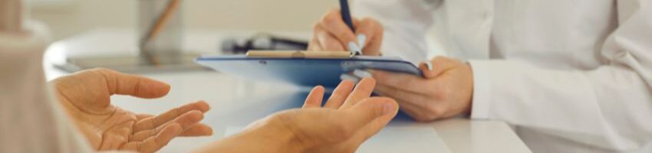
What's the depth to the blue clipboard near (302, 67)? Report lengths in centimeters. 133 cm
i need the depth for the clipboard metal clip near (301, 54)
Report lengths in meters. 1.28 m
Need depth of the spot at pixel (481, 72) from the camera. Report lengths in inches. 56 in
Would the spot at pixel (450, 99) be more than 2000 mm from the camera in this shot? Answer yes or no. no
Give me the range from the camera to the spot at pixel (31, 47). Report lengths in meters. 0.79 m
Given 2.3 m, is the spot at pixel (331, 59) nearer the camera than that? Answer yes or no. yes
